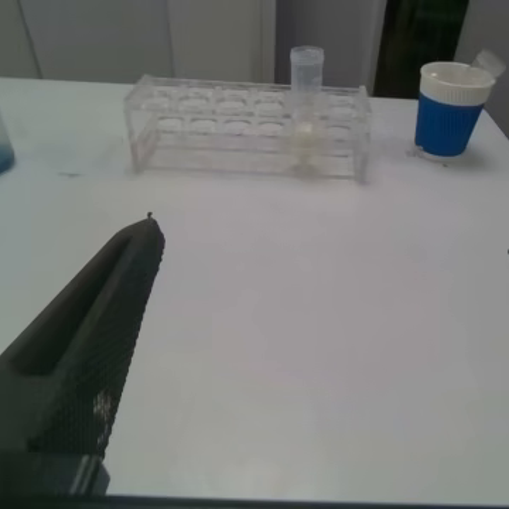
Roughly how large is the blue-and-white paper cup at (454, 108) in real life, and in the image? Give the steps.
Real size ~ 10.0 cm
Edge pixels: (450, 156), (459, 64)
Size in the image = sqrt((459 - 450)**2 + (156 - 64)**2) = 92 px
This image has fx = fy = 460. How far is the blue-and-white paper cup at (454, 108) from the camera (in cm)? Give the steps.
Distance = focal length * real size / size in the image = 460 * 10.0 / 92 = 50.0 cm
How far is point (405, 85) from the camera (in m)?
2.495
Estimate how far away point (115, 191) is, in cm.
44.3
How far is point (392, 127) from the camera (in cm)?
58.4
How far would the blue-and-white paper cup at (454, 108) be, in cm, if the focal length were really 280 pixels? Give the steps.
Distance = focal length * real size / size in the image = 280 * 10.0 / 92 = 30.4 cm
